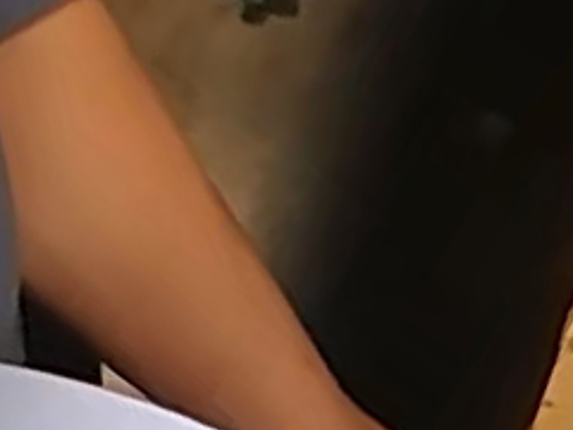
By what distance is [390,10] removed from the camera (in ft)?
6.096

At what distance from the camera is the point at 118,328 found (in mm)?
469

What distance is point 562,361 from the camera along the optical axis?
0.623 metres

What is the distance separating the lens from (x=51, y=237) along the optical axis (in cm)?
45.7

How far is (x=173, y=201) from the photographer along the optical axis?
1.529 feet

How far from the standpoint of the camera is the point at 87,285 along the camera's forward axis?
465 millimetres

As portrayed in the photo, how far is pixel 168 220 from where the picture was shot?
467 mm
